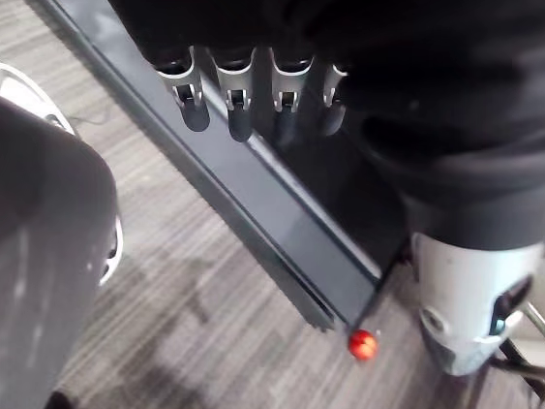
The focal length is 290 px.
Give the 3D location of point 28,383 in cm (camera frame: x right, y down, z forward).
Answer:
(-10.9, 8.0, 13.1)

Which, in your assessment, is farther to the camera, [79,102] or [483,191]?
[79,102]

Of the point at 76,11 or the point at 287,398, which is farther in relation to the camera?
the point at 287,398

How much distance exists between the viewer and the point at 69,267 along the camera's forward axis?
144 millimetres

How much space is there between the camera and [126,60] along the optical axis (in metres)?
0.548

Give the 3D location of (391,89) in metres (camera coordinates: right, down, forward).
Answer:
(0.024, -0.024, 0.061)

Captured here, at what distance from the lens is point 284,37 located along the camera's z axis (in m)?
0.079

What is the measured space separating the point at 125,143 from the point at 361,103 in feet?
2.186

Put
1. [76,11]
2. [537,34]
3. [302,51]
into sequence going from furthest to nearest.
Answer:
[76,11] > [302,51] > [537,34]

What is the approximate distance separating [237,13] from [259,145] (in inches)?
21.31

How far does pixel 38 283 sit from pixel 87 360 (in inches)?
19.67

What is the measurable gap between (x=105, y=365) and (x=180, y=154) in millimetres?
402

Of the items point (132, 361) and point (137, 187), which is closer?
point (132, 361)

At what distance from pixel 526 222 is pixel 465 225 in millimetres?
12

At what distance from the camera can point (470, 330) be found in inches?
3.65

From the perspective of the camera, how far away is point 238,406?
57.7cm

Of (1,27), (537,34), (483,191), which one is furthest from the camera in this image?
(1,27)

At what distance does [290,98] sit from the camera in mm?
143

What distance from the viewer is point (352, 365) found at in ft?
2.281

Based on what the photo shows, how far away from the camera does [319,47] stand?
0.066 m

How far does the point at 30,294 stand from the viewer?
12.6 cm

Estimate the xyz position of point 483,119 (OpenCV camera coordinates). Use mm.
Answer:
(38, -15, 53)

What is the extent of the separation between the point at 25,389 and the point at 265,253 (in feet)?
1.656
